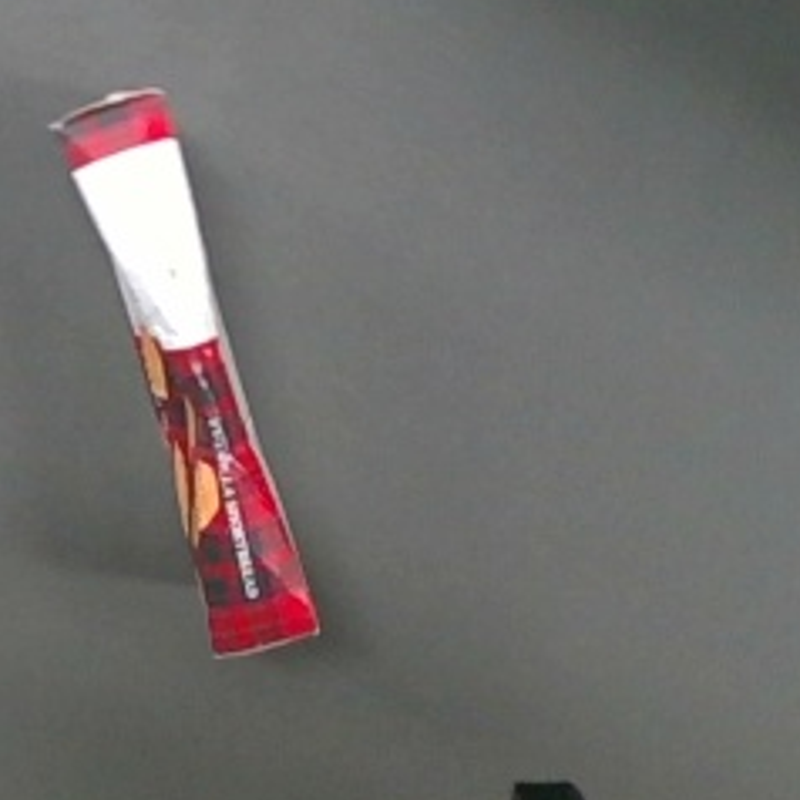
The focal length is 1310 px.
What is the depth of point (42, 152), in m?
0.571
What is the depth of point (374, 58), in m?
0.565
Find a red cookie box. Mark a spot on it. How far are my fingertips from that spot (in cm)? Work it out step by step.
Where the fingertips would meet: pixel (121, 798), depth ≈ 16.3 cm
Red cookie box: pixel (193, 381), depth ≈ 47.7 cm
Ahead = object depth − fingertip depth = 47.7 − 16.3 = 31.4 cm
Right of the fingertips ≈ 0.3 cm
Down from the fingertips ≈ -5.2 cm
Distance = √(ahead² + right² + down²) = √(31.4² + 0.3² + (-5.2)²) = 31.8 cm
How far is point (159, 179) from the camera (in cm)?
47.0
